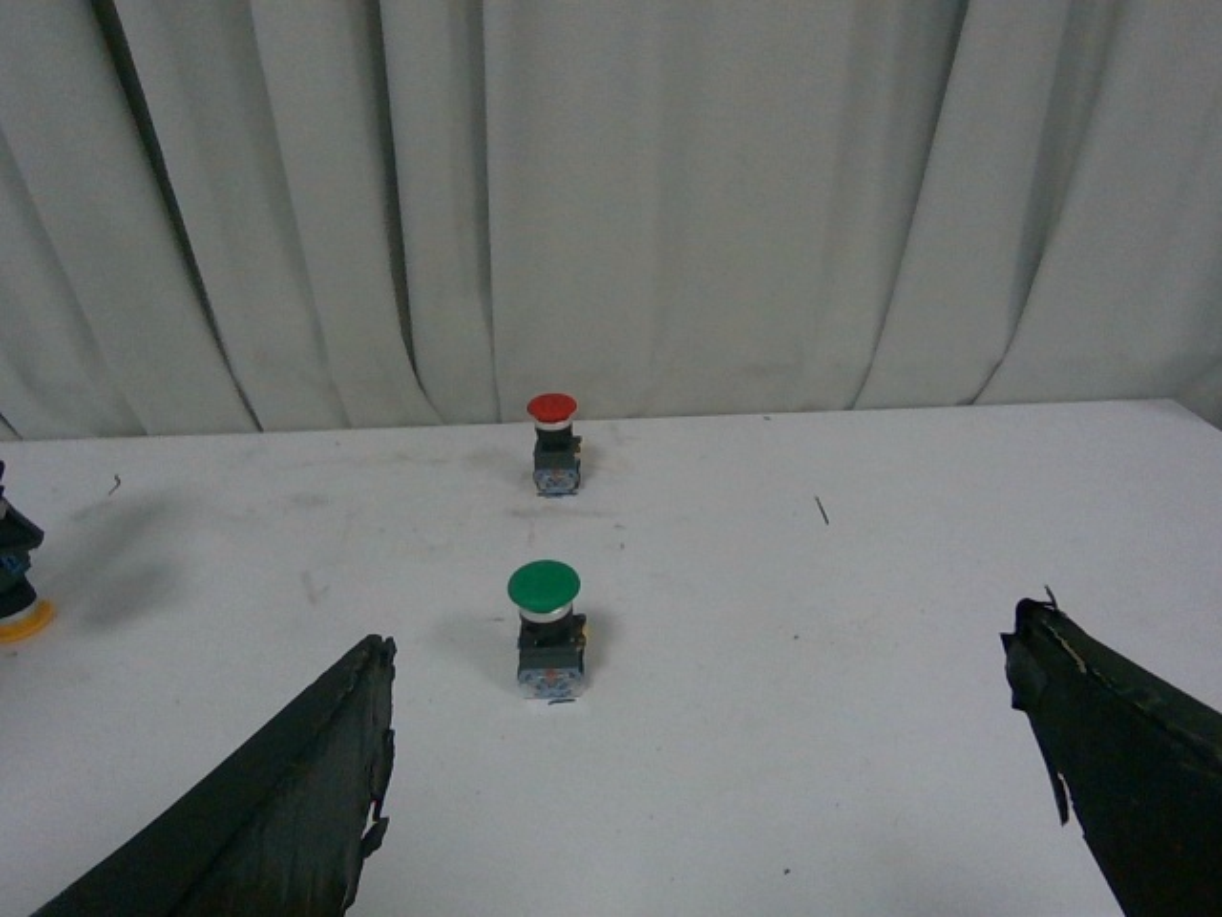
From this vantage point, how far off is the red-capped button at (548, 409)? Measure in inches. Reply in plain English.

In this image, the depth of the red-capped button at (548, 409) is roughly 23 in.

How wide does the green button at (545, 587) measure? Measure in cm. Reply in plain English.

Edge to edge, the green button at (545, 587) spans 4 cm.

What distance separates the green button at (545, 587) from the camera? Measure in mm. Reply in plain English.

In this image, the depth of the green button at (545, 587) is roughly 394 mm.

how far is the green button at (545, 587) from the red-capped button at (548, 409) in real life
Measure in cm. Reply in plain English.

The real-world distance between the red-capped button at (548, 409) and the green button at (545, 587) is approximately 21 cm.

